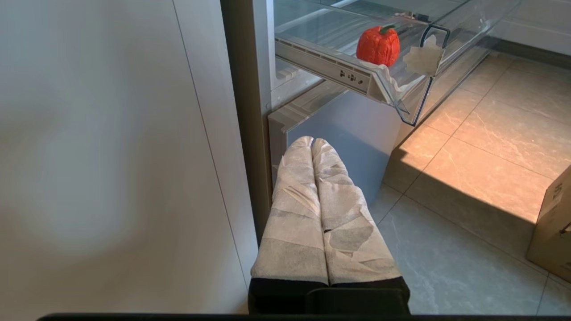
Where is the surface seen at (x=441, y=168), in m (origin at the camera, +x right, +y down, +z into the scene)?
(0.844, 0.033, 1.559)

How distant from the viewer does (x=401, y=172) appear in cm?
153.8

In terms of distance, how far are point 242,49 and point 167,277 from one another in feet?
1.54

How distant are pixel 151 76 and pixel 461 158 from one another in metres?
1.69

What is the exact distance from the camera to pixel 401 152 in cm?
165.6

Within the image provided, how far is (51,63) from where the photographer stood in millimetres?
286

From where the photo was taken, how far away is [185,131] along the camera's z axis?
0.45 metres

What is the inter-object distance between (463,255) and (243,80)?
117.8 centimetres

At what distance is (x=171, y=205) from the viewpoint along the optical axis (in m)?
0.51

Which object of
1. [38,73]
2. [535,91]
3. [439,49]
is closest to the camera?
[38,73]

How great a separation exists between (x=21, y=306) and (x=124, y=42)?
371 millimetres

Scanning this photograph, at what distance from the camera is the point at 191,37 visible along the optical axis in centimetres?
38.3

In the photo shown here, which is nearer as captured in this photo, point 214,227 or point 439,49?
point 439,49

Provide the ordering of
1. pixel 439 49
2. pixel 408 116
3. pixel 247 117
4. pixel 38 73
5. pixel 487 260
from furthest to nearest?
pixel 487 260, pixel 247 117, pixel 408 116, pixel 439 49, pixel 38 73

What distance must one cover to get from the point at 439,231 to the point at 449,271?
0.19m

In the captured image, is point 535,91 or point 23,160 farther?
point 535,91

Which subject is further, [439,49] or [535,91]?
[535,91]

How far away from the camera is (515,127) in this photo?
1.80 meters

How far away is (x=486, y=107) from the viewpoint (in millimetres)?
1970

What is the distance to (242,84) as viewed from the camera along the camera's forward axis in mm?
515

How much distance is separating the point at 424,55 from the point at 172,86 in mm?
328

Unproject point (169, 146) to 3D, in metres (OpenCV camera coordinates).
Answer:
(-0.171, -0.024, 0.441)

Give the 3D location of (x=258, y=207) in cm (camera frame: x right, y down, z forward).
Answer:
(-6.5, 11.8, 76.4)
